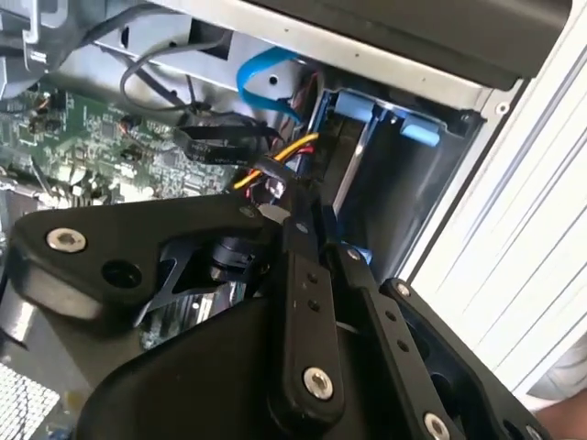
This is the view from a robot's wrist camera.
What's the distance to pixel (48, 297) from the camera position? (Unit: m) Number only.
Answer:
0.063
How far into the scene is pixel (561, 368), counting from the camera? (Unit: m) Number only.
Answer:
0.635
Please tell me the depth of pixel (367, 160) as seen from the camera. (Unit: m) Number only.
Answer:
0.323
